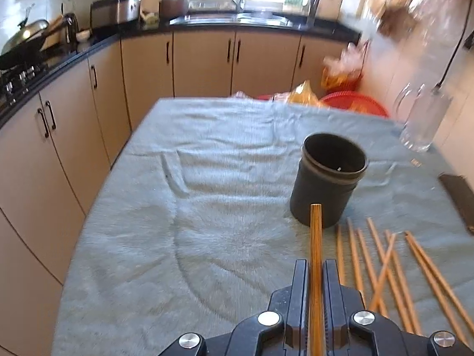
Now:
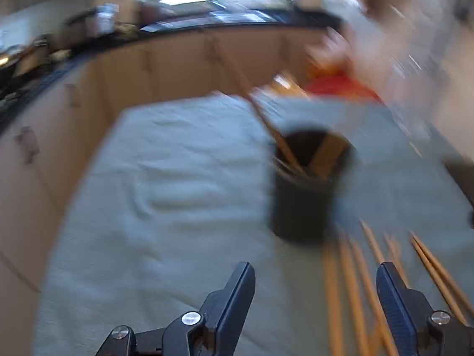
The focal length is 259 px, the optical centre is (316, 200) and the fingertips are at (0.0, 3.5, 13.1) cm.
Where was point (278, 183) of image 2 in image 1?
[307, 178]
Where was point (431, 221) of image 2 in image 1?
[424, 224]
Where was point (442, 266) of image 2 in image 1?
[430, 261]
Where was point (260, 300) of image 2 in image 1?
[284, 269]
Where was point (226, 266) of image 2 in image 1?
[257, 241]
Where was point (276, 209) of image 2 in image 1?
[301, 200]
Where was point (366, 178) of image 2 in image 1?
[373, 182]
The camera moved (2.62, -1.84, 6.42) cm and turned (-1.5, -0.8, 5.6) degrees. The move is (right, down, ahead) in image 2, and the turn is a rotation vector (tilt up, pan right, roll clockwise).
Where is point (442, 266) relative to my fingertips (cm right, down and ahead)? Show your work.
Same point in image 1: (430, 261)
Lens distortion: too large to triangulate
Estimated depth ≈ 28.1 cm
Right of the camera ≈ 15.4 cm
Down from the camera ≈ 8.0 cm
Offset = (right, down, depth) − fingertips = (15.4, 8.0, 28.1) − (0.0, 3.5, 13.1) = (15.4, 4.5, 15.0) cm
Between the fingers? no
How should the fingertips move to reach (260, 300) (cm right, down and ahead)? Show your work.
Same point in image 1: (284, 269)
Lens distortion: too large to triangulate
Estimated depth ≈ 22.4 cm
Right of the camera ≈ -5.2 cm
Down from the camera ≈ 9.3 cm
Offset = (right, down, depth) − fingertips = (-5.2, 9.3, 22.4) − (0.0, 3.5, 13.1) = (-5.2, 5.8, 9.3) cm
Between the fingers? no
